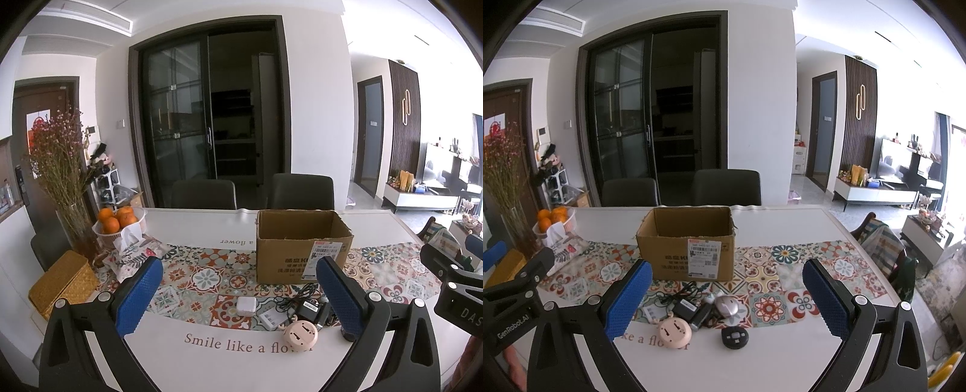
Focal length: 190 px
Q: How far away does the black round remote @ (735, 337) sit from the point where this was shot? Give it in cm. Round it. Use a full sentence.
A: Along the camera's viewing axis, the black round remote @ (735, 337) is 31 cm out.
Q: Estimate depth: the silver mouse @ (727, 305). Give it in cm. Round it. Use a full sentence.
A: Looking through the camera, the silver mouse @ (727, 305) is about 38 cm away.
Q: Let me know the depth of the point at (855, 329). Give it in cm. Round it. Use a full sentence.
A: As far as I can tell, the point at (855, 329) is 5 cm from the camera.
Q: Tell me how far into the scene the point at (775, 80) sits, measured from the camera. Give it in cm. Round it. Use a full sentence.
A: Measured from the camera, the point at (775, 80) is 128 cm away.
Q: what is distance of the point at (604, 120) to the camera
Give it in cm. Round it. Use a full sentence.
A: The distance from the camera to the point at (604, 120) is 146 cm.
